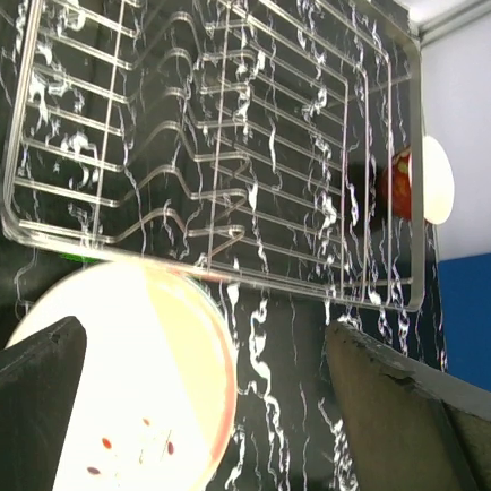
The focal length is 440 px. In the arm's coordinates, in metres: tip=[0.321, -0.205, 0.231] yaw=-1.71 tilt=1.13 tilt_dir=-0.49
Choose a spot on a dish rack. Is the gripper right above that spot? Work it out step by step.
Dish rack: pixel (190, 136)
Where the gripper would land: (29, 334)
Gap right in the picture ~ 0.135 m
Gap up in the picture ~ 0.196 m
Picture right, in the arm's axes = (cos(yaw), sin(yaw)) = (cos(-1.71), sin(-1.71)) = (-0.139, -0.990)
Picture up, in the arm's axes = (-sin(yaw), cos(yaw)) = (0.990, -0.139)
Move = gap right * picture right + gap up * picture up = 0.135 * (-0.139, -0.990) + 0.196 * (0.990, -0.139) = (0.175, -0.161) m
Target = tip + move = (0.321, -0.205) + (0.175, -0.161) = (0.496, -0.366) m
Distance to move = sqrt(0.175**2 + (-0.161)**2) = 0.238 m
Lined up (within 0.02 m)? 0.238 >= 0.02, so no
